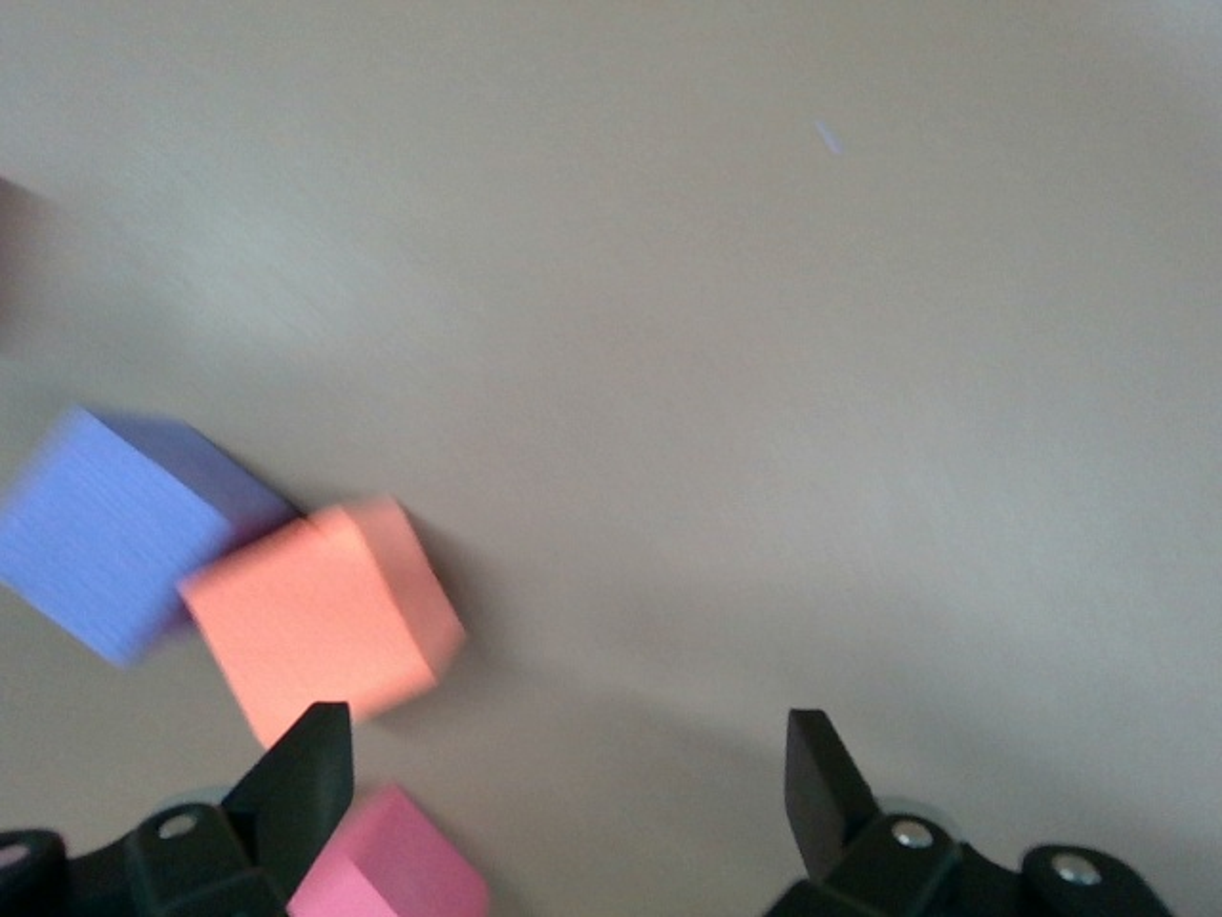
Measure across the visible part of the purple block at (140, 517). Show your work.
Actual size ≈ 8.2 cm
Edges: (61, 626), (201, 435)
Apparent size = √((201 - 61)² + (626 - 435)²) = 237 px
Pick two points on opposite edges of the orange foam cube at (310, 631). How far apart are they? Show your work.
Actual size ≈ 7.6 cm
Edges: (225, 674), (430, 571)
Apparent size = √((430 - 225)² + (674 - 571)²) = 229 px
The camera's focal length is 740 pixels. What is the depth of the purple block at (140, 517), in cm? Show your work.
Depth = focal length × actual size / apparent size = 740 × 8.2 / 237 = 25.6 cm
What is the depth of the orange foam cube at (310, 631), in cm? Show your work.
Depth = focal length × actual size / apparent size = 740 × 7.6 / 229 = 24.6 cm
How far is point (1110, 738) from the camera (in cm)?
31.9
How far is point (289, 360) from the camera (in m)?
0.294
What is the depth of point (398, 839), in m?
0.275
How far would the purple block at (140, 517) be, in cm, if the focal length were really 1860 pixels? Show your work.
Depth = focal length × actual size / apparent size = 1860 × 8.2 / 237 = 64.4 cm
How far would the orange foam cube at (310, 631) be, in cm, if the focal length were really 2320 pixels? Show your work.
Depth = focal length × actual size / apparent size = 2320 × 7.6 / 229 = 77.0 cm
